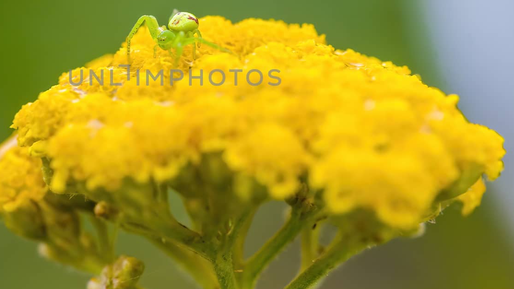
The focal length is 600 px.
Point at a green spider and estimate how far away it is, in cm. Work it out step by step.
Location: (173, 34)
Endpoints: (130, 31), (229, 51)
Size in the image = √((229 - 130)² + (51 - 31)²) = 101 px
Actual size ≈ 1.1 cm
Distance = focal length × actual size / size in the image = 600 × 1.1 / 101 = 6.5 cm
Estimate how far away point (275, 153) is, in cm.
4.5
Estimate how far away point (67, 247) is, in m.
0.07
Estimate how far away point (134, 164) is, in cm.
4.8
